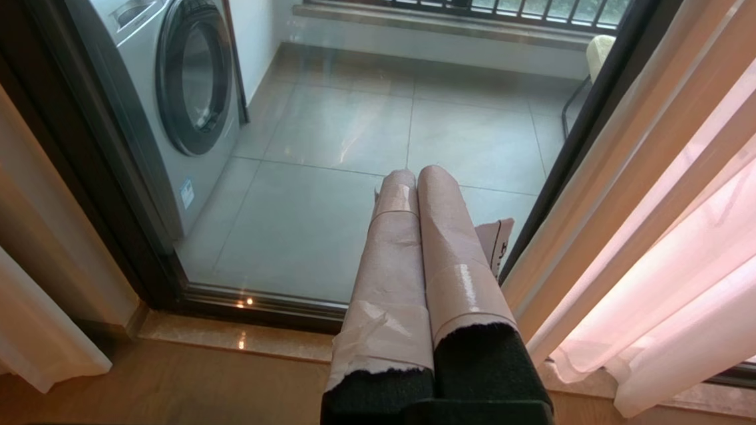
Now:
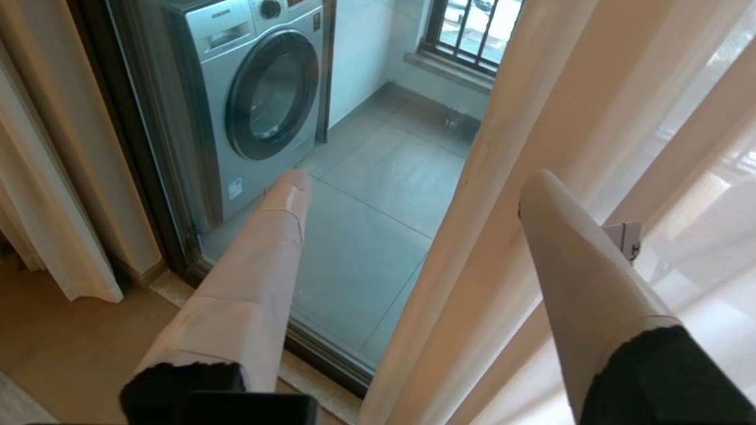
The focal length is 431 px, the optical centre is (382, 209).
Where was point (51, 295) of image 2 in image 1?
[21, 398]
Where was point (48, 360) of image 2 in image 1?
out of view
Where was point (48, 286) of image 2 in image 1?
[11, 390]
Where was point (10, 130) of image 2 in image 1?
out of view
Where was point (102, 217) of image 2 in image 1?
[56, 277]
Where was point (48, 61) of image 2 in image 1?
out of view
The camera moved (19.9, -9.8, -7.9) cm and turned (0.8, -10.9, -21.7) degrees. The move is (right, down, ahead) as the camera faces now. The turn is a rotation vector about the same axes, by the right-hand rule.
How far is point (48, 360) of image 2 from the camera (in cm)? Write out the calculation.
Match in image 1: out of view, so can't triangulate
Depth by eye ≈ 109.3 cm
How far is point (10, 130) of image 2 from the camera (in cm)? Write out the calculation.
Match in image 1: out of view, so can't triangulate
Depth by eye ≈ 88.8 cm
